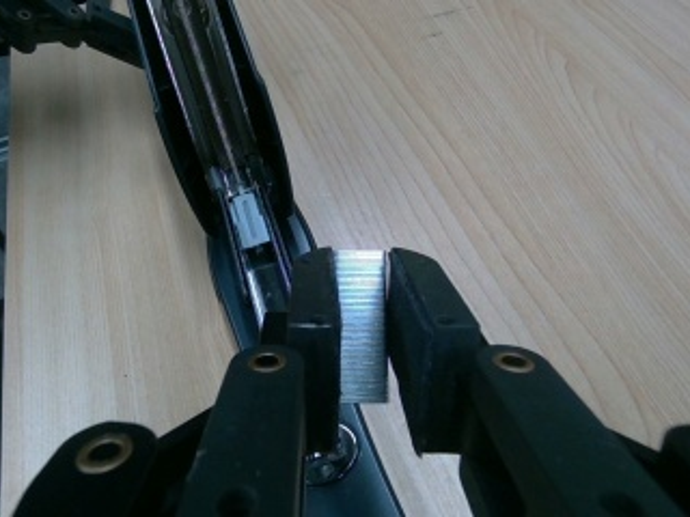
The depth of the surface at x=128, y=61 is 0.25 m.
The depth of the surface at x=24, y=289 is 0.24 m.
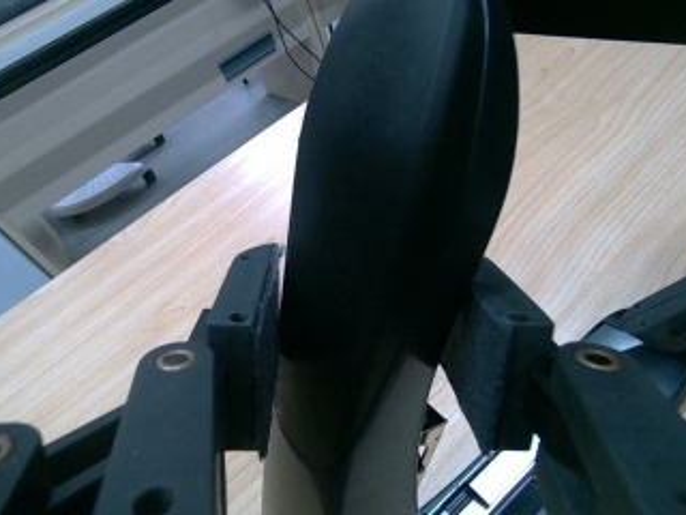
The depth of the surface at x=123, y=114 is 1.38 m.
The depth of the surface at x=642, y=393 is 0.06 m.
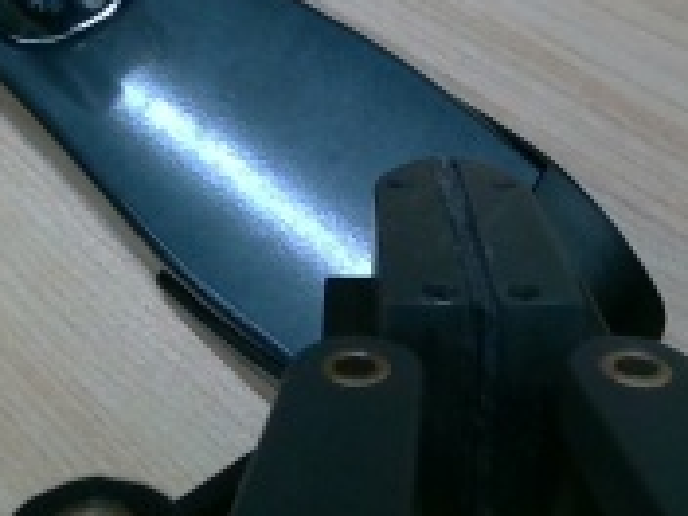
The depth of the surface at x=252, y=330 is 0.12 m.
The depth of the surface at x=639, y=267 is 0.11 m.
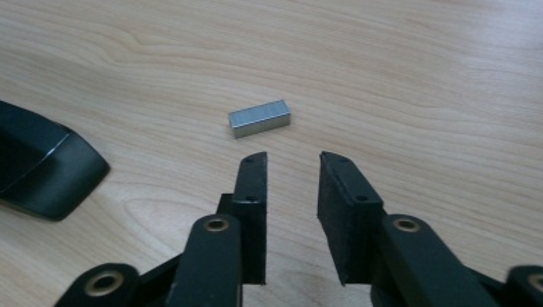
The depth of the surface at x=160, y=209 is 0.15 m.
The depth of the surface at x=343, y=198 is 0.08 m.
